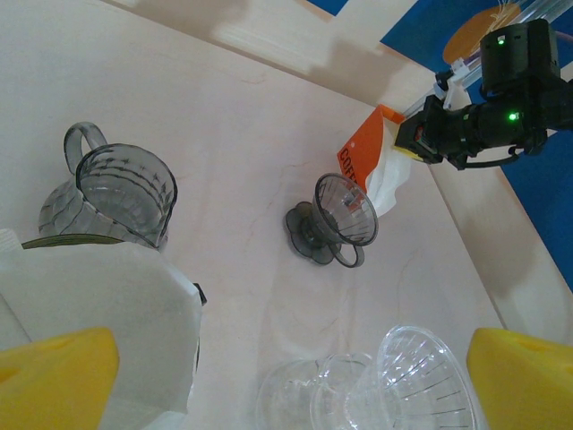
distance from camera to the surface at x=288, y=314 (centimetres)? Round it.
I'd estimate 42 cm.
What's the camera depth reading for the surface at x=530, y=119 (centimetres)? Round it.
Somewhere near 37 cm.
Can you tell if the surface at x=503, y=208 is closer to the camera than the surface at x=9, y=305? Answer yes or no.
No.
